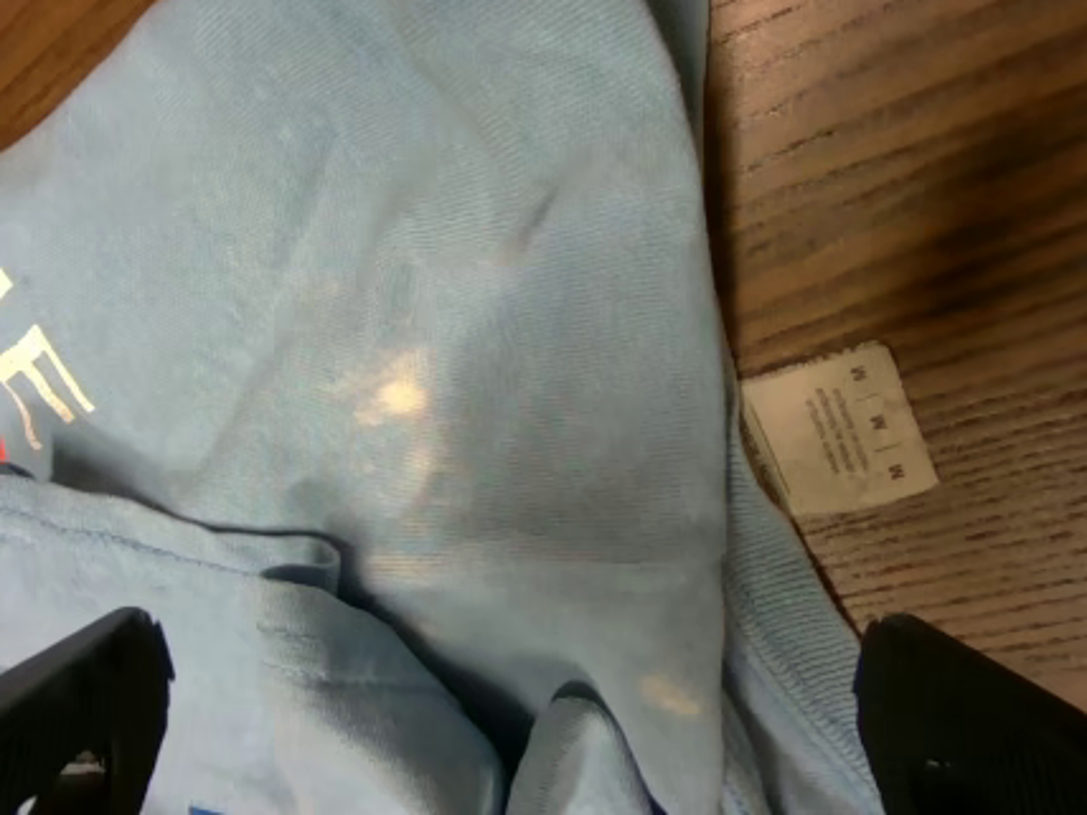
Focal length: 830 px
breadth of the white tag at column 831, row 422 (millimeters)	24
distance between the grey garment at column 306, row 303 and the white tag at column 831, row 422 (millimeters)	99
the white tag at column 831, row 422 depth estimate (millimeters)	135
